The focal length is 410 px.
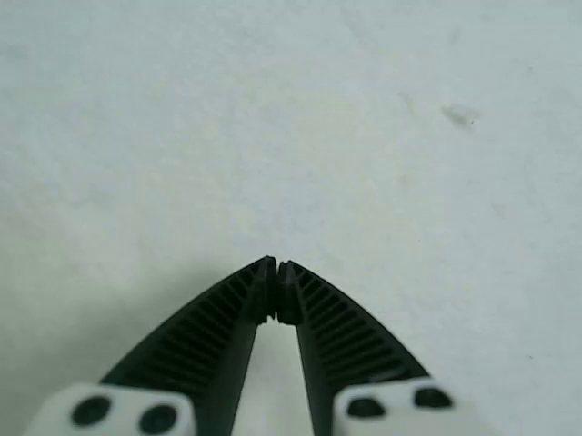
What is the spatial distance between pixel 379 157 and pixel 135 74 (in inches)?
3.78

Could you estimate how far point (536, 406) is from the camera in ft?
0.510

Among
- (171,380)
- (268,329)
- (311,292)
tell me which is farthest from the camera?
(268,329)

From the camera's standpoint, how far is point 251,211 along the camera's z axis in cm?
15.1

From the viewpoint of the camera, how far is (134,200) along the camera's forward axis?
14.5cm

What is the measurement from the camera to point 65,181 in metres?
0.143

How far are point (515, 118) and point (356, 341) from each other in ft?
0.420

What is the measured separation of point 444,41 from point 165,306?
150 millimetres

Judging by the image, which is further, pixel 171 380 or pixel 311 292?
pixel 311 292

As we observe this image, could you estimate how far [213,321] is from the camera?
100 millimetres

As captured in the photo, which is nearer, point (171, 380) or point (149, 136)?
point (171, 380)

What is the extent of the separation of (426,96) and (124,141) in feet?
0.384

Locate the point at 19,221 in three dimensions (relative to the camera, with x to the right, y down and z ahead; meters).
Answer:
(-0.090, 0.003, 0.140)

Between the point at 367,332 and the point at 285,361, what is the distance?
6.0 cm

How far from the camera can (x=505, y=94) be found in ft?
0.558

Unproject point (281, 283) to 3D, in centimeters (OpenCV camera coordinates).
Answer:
(-0.1, 2.1, 11.9)

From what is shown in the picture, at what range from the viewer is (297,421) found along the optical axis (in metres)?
0.144

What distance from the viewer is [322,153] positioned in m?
0.158

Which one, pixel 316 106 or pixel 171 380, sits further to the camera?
pixel 316 106

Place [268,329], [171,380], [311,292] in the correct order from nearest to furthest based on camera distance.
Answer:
1. [171,380]
2. [311,292]
3. [268,329]

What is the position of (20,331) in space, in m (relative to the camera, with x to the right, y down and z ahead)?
(-0.087, 0.039, 0.136)

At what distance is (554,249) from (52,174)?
0.622 feet

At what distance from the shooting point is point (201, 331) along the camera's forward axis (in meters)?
0.096
